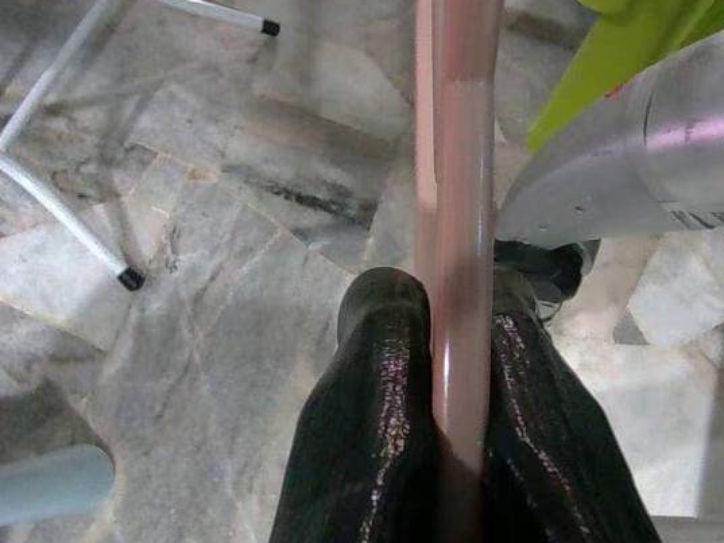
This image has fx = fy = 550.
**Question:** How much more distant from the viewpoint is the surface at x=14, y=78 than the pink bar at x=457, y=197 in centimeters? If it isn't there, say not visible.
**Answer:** 87.0

